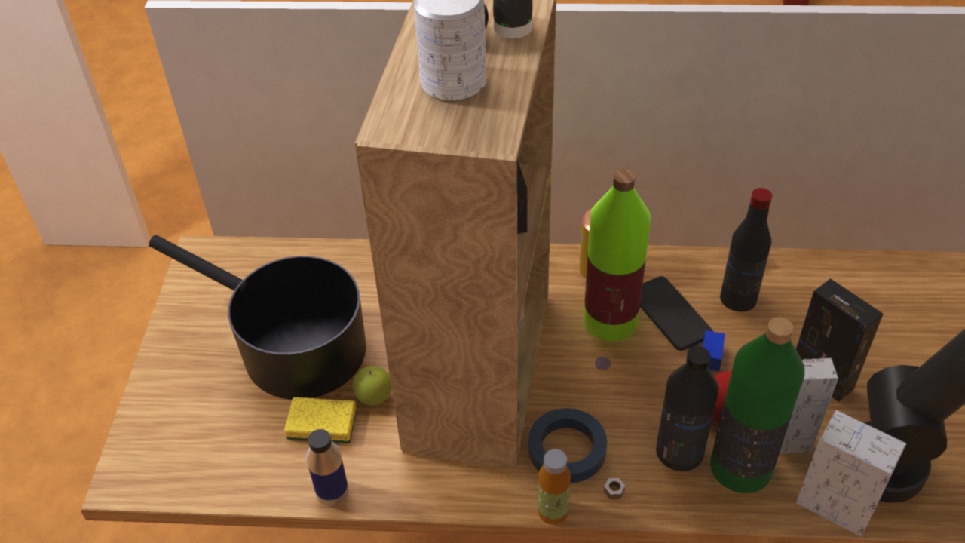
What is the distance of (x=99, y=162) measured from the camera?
2480mm

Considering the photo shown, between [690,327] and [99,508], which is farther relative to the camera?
[690,327]

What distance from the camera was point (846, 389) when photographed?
1547mm

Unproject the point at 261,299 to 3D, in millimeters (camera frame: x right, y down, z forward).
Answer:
(-354, 45, 1665)

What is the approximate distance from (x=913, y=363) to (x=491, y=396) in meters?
0.696

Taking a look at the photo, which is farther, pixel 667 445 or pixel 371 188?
pixel 667 445

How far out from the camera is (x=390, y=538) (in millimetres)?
2095

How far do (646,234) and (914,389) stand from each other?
1.366 feet

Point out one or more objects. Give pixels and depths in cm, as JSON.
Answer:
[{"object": "block", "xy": [715, 348], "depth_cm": 159.9}, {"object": "box", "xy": [839, 332], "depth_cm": 148.3}]

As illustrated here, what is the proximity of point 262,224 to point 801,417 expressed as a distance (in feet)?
3.614

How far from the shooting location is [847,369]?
1.507m

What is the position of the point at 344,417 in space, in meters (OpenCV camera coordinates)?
(-0.205, 0.216, 1.537)

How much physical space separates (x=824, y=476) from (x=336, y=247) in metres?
0.892

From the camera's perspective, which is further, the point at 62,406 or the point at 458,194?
the point at 62,406

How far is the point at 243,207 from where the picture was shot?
6.586 ft

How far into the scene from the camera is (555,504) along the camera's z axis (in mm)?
1395

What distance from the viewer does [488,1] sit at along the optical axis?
1281mm

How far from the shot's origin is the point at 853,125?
1781mm
